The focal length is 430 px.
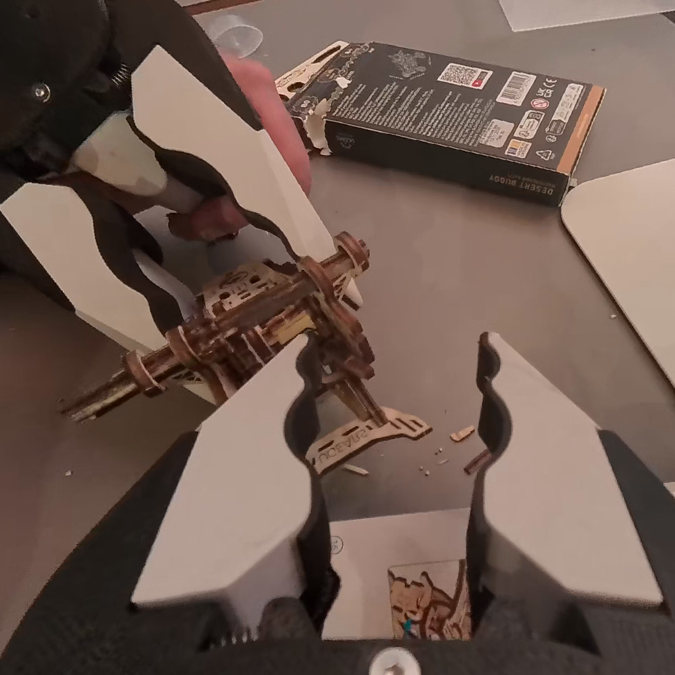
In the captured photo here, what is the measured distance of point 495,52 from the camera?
0.357 m

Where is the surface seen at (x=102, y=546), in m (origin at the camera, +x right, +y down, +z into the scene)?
(-0.035, 0.033, 0.071)

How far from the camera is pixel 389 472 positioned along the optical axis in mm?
185

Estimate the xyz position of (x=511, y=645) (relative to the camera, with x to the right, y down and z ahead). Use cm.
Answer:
(2.1, 3.7, 4.6)

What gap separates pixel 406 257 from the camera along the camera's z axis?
0.253 m

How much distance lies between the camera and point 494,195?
10.54 inches

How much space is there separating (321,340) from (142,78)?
10.3 centimetres

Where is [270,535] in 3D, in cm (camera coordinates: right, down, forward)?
(-1.0, 3.2, 6.9)

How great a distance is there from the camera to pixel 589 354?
19.5 centimetres

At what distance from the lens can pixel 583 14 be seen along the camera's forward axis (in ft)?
1.158

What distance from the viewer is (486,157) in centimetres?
25.2

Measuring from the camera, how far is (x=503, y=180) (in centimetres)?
25.6

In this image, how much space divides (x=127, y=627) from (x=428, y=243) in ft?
0.767

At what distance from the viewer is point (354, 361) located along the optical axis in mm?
142
